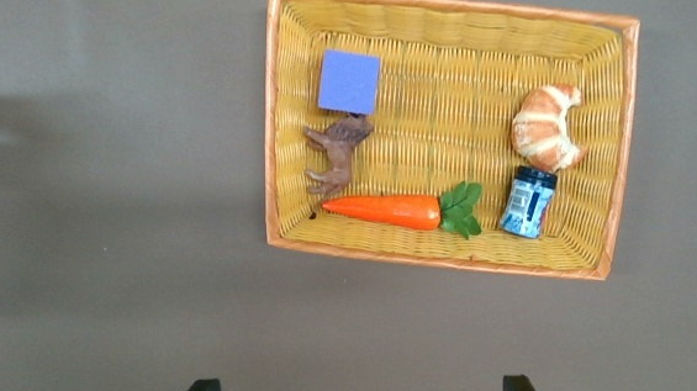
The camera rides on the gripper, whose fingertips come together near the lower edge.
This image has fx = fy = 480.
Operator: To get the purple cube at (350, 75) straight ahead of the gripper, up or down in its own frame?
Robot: Up.
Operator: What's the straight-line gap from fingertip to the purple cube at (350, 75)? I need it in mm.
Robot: About 405mm.
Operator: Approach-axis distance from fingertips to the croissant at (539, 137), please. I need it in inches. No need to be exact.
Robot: About 15in.
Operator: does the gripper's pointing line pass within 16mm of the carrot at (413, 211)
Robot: No.
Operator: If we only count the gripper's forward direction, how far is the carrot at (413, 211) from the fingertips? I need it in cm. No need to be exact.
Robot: About 41cm.
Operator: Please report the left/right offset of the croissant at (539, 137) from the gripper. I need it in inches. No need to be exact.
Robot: 7in to the right.
